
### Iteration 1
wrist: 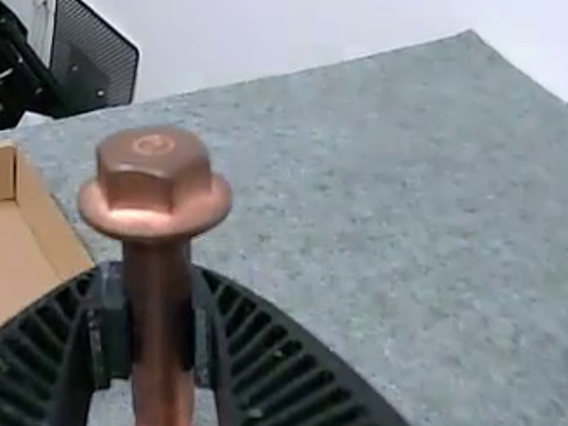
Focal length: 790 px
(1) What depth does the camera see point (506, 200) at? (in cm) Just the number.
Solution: 57.4

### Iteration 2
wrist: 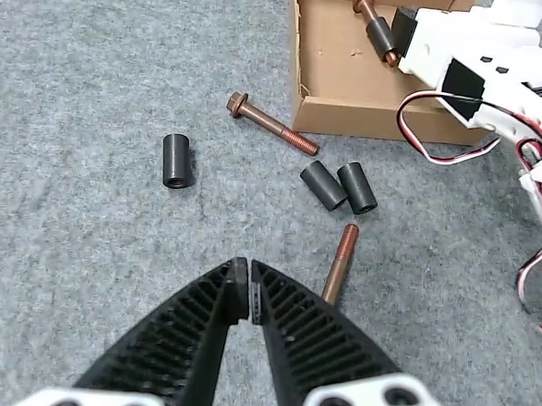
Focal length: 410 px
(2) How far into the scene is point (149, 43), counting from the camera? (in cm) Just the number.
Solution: 33.0

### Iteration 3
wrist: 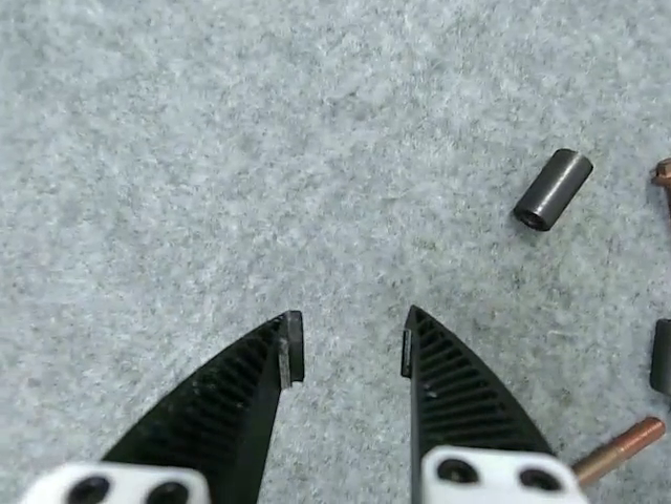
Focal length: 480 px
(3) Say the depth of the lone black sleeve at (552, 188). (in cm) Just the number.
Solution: 18.8
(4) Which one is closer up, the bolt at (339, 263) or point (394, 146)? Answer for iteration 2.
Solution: bolt at (339, 263)
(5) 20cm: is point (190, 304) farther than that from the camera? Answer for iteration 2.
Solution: No
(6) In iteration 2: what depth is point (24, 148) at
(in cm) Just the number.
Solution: 28.1
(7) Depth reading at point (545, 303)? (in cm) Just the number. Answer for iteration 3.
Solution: 20.4
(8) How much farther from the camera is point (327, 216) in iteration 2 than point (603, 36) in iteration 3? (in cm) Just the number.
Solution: 8.1
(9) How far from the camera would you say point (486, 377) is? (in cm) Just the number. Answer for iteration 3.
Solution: 10.1
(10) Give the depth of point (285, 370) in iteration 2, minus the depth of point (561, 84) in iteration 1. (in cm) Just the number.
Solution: -57.7
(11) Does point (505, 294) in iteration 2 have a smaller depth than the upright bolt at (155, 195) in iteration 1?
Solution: No
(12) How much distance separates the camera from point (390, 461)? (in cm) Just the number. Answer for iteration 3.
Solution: 19.7
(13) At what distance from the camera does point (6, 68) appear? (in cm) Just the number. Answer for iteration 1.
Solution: 144.2
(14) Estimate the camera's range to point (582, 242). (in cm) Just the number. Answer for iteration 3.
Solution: 20.6
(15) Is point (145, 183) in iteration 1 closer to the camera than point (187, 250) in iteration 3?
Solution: Yes
